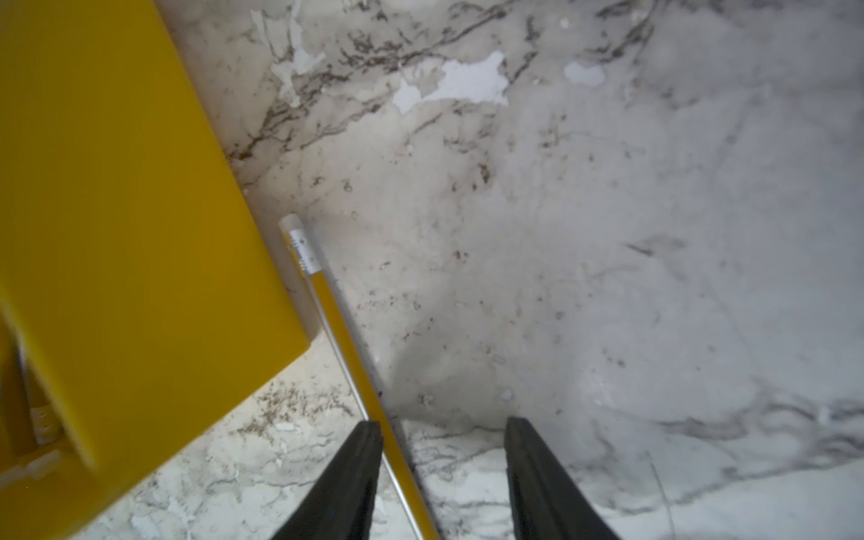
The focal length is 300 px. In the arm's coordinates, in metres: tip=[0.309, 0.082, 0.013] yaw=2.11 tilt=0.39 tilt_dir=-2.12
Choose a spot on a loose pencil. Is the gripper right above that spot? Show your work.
Loose pencil: at (337, 318)
Where the gripper would land: (440, 424)
Error right in the image ≈ -0.035 m
Error up in the image ≈ 0.033 m
Image right, in the arm's axes = (cos(yaw), sin(yaw)) = (cos(2.11), sin(2.11)) = (-0.513, 0.858)
Image up, in the arm's axes = (-sin(yaw), cos(yaw)) = (-0.858, -0.513)
Move = error right × image right + error up × image up = -0.035 × (-0.513, 0.858) + 0.033 × (-0.858, -0.513) = (-0.010, -0.047) m
Target = tip + move = (0.309, 0.082) + (-0.010, -0.047) = (0.299, 0.035) m
Distance to move = √((-0.010)² + (-0.047)²) = 0.048 m
Lined up (within 0.02 m)? 0.048 ≥ 0.02, so no
